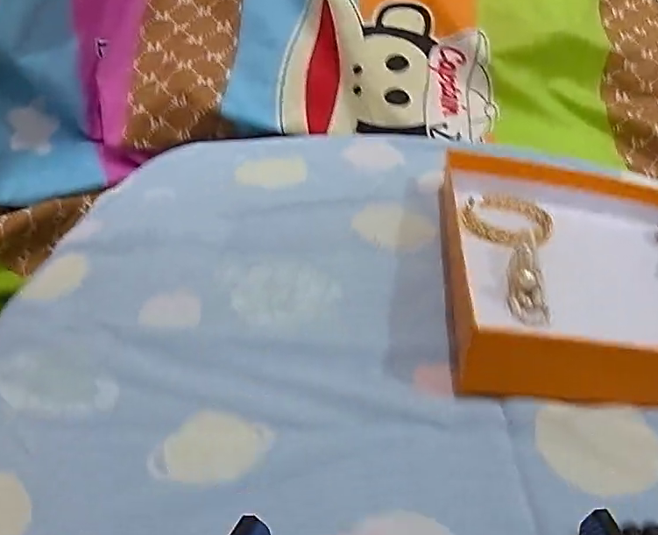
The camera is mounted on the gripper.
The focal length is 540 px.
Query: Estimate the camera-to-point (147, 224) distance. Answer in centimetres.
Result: 32.6 cm
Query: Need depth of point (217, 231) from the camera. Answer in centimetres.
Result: 31.3 cm
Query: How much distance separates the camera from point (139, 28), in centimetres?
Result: 52.9 cm
